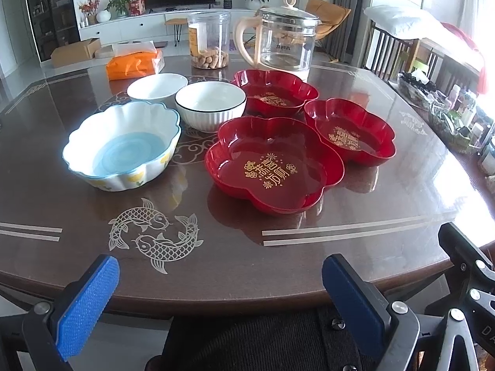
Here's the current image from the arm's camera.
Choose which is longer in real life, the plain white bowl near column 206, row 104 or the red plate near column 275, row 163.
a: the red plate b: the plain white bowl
a
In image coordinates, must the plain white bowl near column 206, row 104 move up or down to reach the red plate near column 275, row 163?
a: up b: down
b
